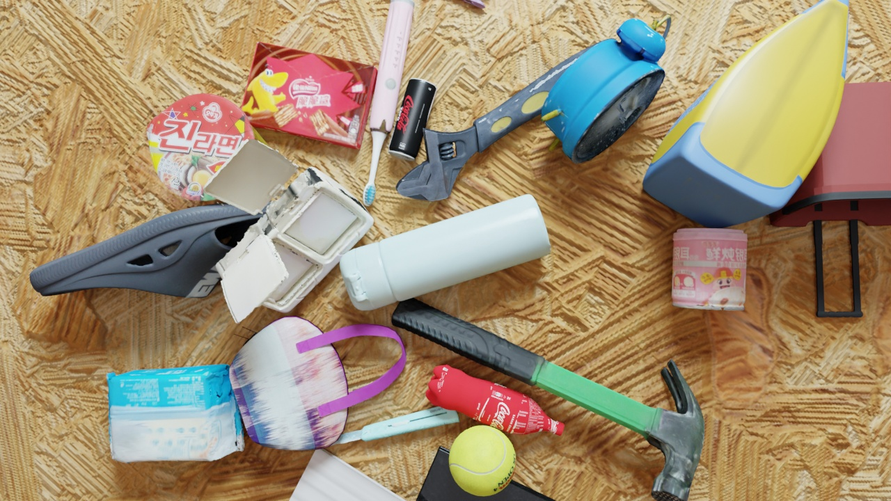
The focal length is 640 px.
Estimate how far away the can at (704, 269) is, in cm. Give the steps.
Edges: (708, 228), (708, 309)
Physical span ≈ 7.9 cm
Span in the image = 309 − 228 = 81 px
Depth = focal length × physical span / span in the image = 640 × 7.9 / 81 = 62.4 cm
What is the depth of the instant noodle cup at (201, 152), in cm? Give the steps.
Edges: (229, 100), (163, 183)
Physical span ≈ 10.7 cm
Span in the image = √((229 − 163)² + (183 − 100)²) = 106 px
Depth = focal length × physical span / span in the image = 640 × 10.7 / 106 = 64.6 cm
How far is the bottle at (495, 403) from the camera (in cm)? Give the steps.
Edges: (429, 381), (562, 431)
Physical span ≈ 14.4 cm
Span in the image = √((562 − 429)² + (431 − 381)²) = 142 px
Depth = focal length × physical span / span in the image = 640 × 14.4 / 142 = 64.9 cm
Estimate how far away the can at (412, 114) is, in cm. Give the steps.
Edges: (422, 79), (400, 158)
Physical span ≈ 8.5 cm
Span in the image = √((422 − 400)² + (158 − 79)²) = 82 px
Depth = focal length × physical span / span in the image = 640 × 8.5 / 82 = 66.3 cm
